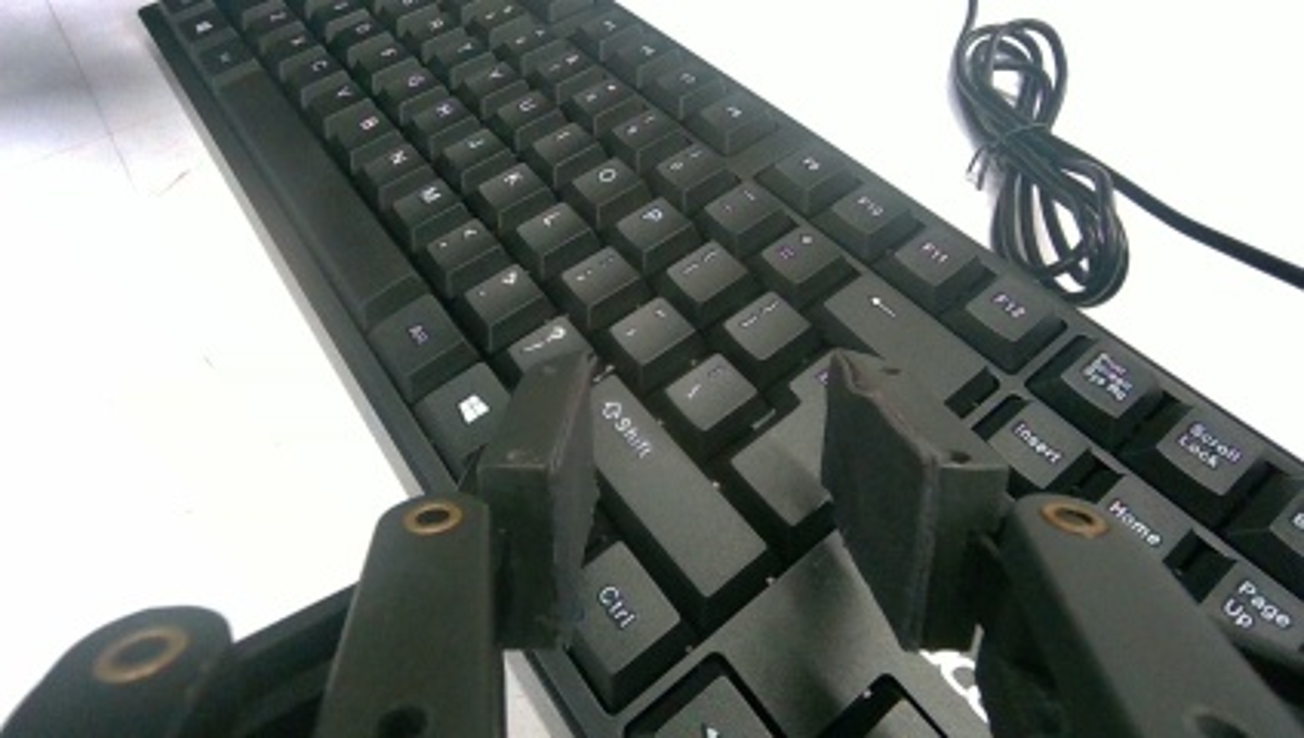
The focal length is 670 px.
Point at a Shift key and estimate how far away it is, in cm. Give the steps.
Pixel: (693, 542)
Endpoints: (626, 532), (698, 469)
Span in the image = sqrt((698 - 626)^2 + (532 - 469)^2) = 96 px
Actual span ≈ 1.7 cm
Depth = focal length * actual span / span in the image = 670 * 1.7 / 96 = 11.9 cm
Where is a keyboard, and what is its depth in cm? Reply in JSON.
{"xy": [536, 195], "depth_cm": 16.3}
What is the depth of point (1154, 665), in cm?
4.9
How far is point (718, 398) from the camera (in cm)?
12.9
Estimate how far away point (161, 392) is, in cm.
16.0
